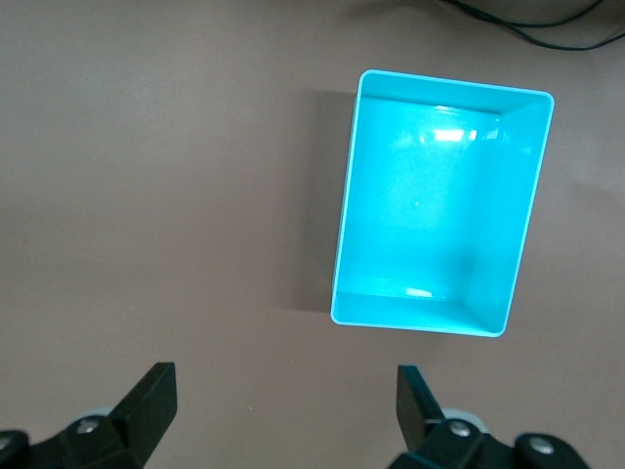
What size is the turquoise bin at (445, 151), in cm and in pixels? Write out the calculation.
Actual span ≈ 31.9 cm
Edge pixels: (425, 329), (457, 81)
Apparent span = √((457 - 425)² + (329 - 81)²) = 250 px
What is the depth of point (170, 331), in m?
0.60
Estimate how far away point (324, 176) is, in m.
0.57
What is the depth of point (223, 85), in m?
0.54
